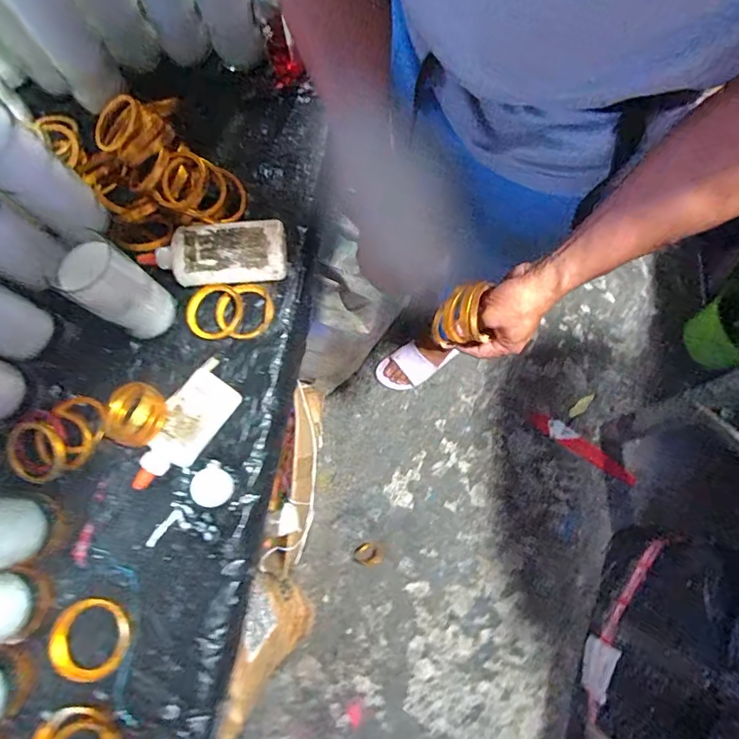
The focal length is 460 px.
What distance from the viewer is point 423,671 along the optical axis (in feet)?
3.47

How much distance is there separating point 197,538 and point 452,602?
80.6 cm

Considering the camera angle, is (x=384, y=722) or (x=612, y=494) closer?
(x=384, y=722)

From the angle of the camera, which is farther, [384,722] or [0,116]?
[384,722]

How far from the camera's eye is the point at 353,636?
3.514 feet

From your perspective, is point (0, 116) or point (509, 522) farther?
point (509, 522)

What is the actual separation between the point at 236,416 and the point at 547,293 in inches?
14.27

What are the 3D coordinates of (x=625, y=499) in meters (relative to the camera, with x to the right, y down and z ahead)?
(0.615, 0.311, 1.108)

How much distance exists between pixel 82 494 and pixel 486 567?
91.8cm

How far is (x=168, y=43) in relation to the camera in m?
0.63

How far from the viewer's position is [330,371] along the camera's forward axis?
3.610ft

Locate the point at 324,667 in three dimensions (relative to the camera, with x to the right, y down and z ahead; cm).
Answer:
(-10.3, 68.4, 105.8)

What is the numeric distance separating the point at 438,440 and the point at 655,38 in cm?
99.9

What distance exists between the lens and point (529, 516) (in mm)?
1132

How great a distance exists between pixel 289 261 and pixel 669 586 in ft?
2.97

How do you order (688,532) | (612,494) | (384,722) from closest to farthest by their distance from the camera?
(688,532)
(384,722)
(612,494)

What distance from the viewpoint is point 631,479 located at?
3.646 ft

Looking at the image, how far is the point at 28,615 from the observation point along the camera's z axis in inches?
17.84

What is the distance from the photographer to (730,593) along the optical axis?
788 mm

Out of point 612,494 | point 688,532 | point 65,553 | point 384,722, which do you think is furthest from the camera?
point 612,494

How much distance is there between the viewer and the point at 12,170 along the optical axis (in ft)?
1.44

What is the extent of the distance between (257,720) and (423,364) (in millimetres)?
899

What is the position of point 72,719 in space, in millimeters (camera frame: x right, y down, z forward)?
(-283, 333, 439)
